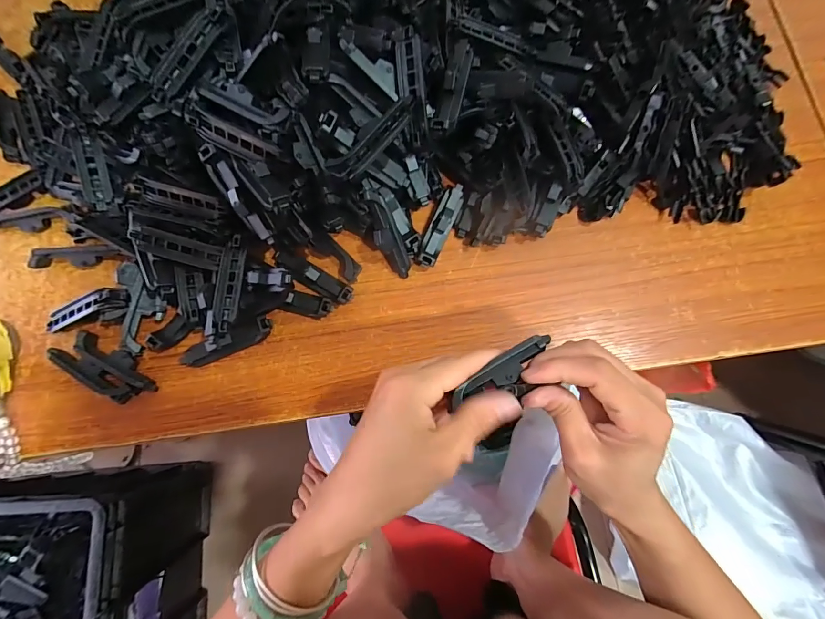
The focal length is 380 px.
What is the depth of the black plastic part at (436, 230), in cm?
31.8
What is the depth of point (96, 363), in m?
0.285
